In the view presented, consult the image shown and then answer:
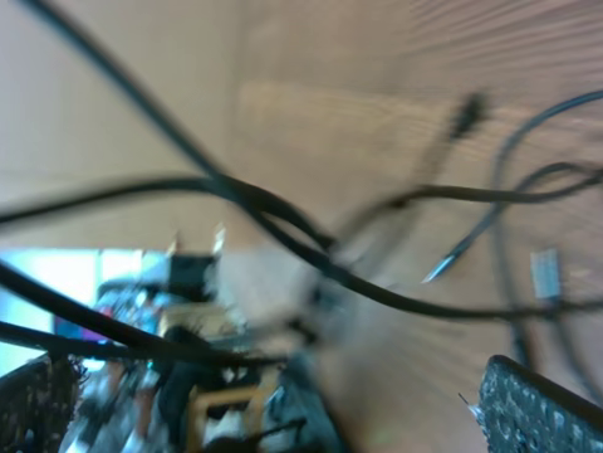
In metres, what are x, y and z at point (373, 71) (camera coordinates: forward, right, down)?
(0.419, 0.074, -0.159)

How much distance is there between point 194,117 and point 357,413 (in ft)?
2.030

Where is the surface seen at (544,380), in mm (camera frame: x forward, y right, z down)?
(80, 47, 30)

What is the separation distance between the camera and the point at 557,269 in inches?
9.96

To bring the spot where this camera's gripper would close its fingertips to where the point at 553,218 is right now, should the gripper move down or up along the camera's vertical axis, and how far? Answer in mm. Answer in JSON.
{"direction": "up", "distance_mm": 39}

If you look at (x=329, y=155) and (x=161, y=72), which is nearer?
(x=329, y=155)

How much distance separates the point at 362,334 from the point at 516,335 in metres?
0.177

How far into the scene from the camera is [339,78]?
476 mm

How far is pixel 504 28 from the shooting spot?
0.287 metres

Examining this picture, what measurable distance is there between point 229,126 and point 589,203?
0.705m

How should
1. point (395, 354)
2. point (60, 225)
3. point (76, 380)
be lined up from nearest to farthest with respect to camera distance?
point (76, 380), point (395, 354), point (60, 225)

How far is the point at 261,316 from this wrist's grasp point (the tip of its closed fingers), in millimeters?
601

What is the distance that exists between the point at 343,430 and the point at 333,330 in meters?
0.109

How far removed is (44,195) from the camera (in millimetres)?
728

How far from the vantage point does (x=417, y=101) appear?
1.189ft

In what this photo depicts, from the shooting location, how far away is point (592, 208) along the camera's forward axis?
236 mm

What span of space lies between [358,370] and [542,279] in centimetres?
22.7

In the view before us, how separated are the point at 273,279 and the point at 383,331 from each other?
0.895 feet

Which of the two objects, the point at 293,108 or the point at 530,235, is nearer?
the point at 530,235

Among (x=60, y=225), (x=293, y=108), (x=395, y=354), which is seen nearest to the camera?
(x=395, y=354)

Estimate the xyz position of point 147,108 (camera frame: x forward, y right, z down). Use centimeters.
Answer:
(75.4, -29.0, -22.1)

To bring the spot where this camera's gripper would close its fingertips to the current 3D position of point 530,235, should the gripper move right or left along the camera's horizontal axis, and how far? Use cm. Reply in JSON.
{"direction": "right", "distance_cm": 15.2}

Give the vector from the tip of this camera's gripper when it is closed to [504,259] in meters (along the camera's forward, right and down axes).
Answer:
(0.190, 0.143, -0.011)

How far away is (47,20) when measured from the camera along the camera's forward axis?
0.650 metres

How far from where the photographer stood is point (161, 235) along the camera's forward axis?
33.40 inches

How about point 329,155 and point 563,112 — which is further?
point 329,155

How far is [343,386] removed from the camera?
459 millimetres
